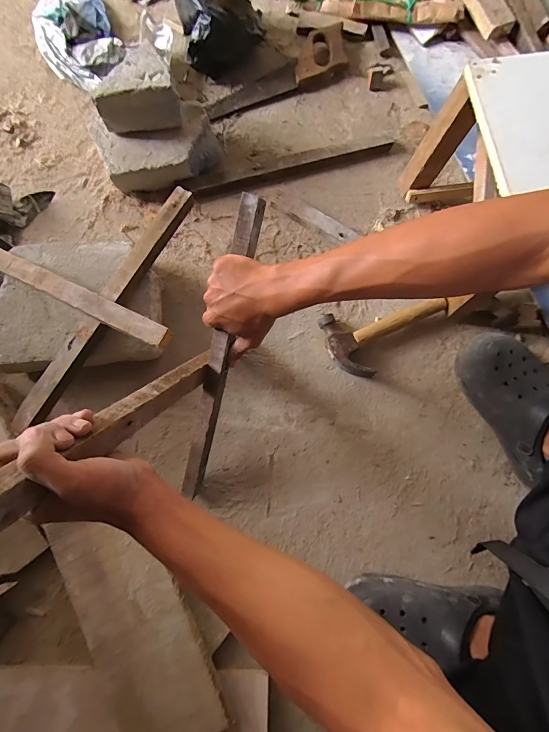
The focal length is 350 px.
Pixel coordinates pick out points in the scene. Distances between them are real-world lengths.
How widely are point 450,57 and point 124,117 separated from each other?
0.660 m

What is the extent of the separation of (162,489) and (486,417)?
0.527 m

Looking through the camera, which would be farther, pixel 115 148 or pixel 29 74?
pixel 29 74

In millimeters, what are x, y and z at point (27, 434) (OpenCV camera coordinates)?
(-176, 49, 249)

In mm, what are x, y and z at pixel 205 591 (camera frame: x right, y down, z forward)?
(-52, 171, 265)

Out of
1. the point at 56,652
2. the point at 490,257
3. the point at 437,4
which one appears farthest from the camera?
the point at 437,4

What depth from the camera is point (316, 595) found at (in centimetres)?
27.1

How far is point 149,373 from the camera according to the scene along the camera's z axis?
0.619 meters

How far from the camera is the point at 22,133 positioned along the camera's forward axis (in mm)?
687

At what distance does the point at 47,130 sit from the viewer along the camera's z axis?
69.0cm

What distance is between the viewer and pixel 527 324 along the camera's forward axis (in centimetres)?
61.0

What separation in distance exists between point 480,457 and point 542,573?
23.2cm

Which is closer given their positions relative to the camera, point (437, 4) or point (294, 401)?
point (294, 401)

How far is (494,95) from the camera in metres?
0.452

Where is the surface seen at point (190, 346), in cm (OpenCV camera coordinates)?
(-15.0, -3.5, 62.2)

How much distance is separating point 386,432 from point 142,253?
490 mm

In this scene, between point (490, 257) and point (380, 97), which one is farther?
point (380, 97)

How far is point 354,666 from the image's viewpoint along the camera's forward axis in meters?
0.244

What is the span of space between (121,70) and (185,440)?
593 mm

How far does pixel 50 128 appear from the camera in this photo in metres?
0.692

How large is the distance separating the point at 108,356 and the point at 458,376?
0.581m

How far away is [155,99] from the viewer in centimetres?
55.6

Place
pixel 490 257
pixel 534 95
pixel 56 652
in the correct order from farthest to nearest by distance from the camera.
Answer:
1. pixel 56 652
2. pixel 534 95
3. pixel 490 257
